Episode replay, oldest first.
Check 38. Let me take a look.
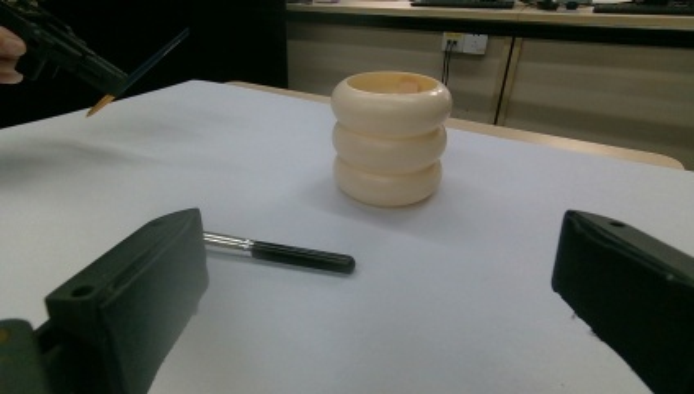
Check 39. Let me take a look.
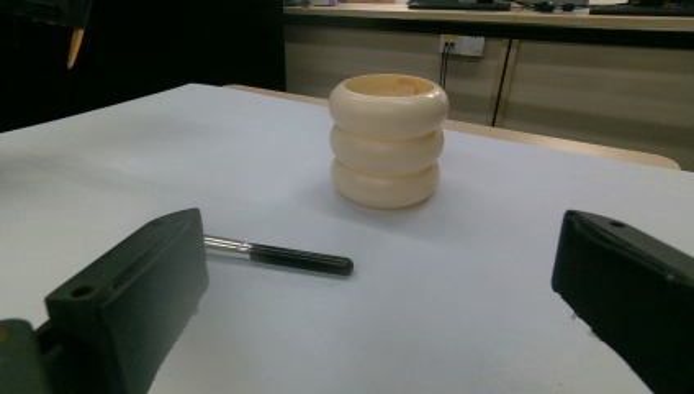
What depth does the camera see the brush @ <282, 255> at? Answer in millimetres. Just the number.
251
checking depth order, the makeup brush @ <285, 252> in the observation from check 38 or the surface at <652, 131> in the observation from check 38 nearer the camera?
makeup brush @ <285, 252> in the observation from check 38
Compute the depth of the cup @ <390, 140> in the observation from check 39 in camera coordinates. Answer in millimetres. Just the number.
280
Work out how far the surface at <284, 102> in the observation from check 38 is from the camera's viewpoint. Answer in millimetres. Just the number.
581
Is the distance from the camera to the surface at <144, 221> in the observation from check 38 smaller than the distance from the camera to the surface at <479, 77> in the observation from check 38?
yes
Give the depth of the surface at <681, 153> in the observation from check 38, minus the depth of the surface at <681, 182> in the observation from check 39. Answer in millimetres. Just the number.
878
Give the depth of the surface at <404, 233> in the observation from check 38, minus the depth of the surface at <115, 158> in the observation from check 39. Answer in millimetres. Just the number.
-130
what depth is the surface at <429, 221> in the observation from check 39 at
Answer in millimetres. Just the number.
303
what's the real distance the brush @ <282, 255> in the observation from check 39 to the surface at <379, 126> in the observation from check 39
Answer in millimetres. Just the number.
120
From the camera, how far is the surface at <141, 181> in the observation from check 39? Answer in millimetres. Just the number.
364
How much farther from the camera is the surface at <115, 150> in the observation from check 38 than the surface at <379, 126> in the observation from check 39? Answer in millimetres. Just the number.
149
